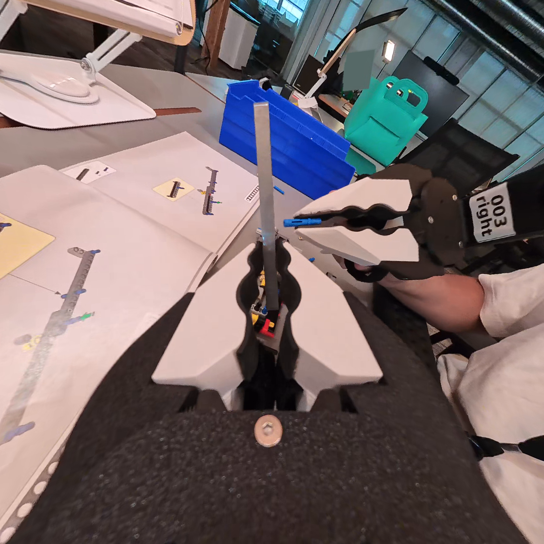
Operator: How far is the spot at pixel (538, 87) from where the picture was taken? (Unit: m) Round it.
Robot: 4.53 m
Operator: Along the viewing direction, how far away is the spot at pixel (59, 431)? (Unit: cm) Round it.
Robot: 13 cm
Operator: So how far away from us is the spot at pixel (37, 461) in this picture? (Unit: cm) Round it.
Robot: 12 cm
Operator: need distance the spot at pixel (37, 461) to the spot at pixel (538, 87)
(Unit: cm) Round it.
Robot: 794 cm
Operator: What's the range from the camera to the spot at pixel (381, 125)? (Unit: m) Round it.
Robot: 1.12 m
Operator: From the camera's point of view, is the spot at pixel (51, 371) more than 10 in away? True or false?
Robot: False
